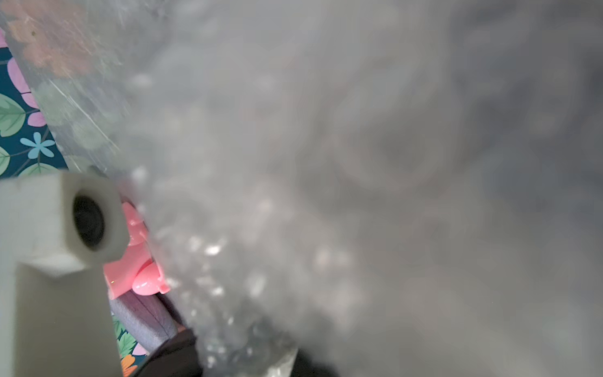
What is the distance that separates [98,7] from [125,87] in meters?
0.036

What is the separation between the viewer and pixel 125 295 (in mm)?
283

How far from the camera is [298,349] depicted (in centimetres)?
9.3

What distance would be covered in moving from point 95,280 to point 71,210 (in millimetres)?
32

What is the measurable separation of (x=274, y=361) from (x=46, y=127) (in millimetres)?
462

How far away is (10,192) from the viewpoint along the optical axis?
80mm

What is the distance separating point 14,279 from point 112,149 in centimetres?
15.7

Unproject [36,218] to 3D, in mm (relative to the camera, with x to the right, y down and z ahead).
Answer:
(-79, 8, 79)

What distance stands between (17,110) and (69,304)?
0.410m

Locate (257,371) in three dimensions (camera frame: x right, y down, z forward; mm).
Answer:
(-16, 61, 94)

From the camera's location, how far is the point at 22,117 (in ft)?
1.170

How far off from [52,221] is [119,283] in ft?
0.652

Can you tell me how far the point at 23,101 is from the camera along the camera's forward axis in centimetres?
35.4

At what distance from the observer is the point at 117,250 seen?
0.107 metres

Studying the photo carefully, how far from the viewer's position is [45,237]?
7.9cm

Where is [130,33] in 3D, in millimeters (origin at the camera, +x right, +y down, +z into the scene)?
(-84, -71, 138)

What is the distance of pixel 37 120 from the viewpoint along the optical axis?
0.367 metres

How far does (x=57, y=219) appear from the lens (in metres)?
0.081
